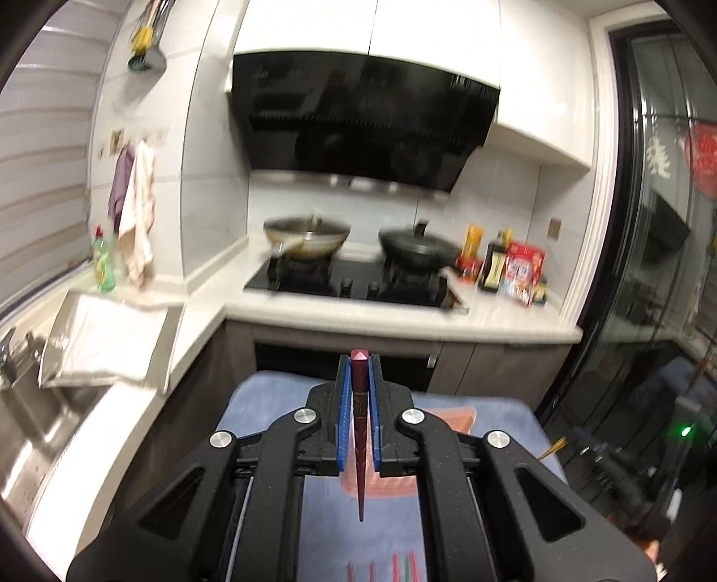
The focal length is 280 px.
1. Need to know if the point at (439, 70) is further from the camera than the point at (236, 216). (Y/N)
N
2. How far does the camera sit from the point at (174, 449)? [cm] Tell me briefly.
The depth is 44.5 centimeters.
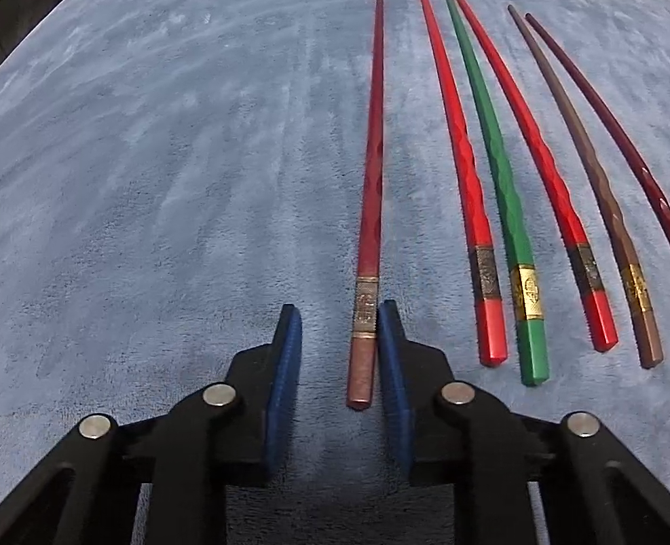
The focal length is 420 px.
3. Need to know if the point at (457, 452) is further from the camera than the point at (582, 149). (Y/N)
N
4. How far does the camera sit from the point at (185, 101)? [cm] Tell me briefly.
The depth is 17.7 centimeters.
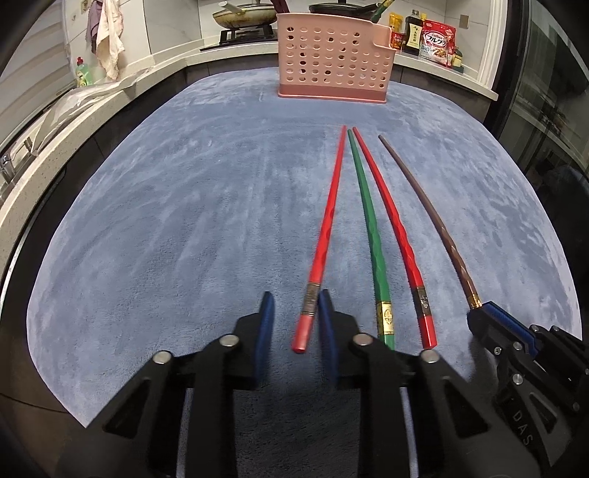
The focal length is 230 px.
5. Need to know if the point at (233, 179) is further from the camera than the point at (343, 267). (Y/N)
Y
6. How far does the camera sit from the point at (483, 212)? [cm] Tell me briefly.
The depth is 17.3 centimeters.
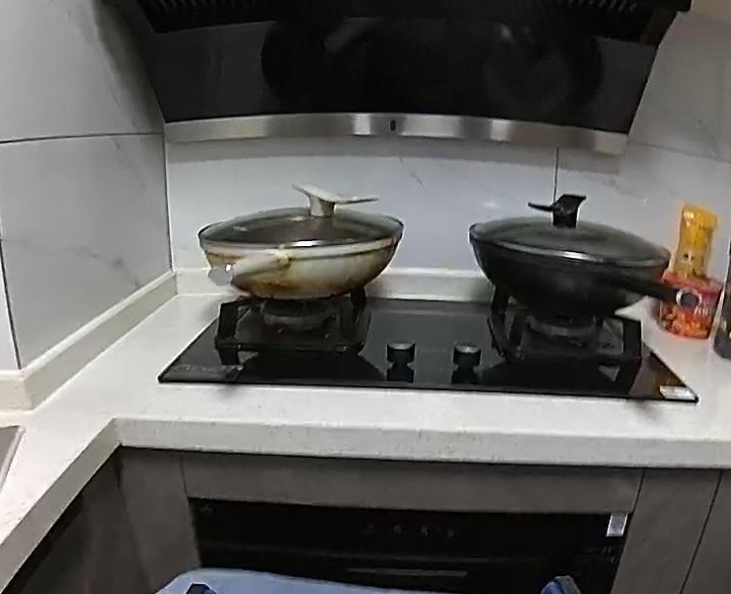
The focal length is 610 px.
7. Need to know if the point at (365, 300) is further from the camera than the point at (353, 348). (Y/N)
Y
8. How far does the camera sit from the point at (430, 254)? [cm] Tell me briefly.
The depth is 123.9 centimeters.
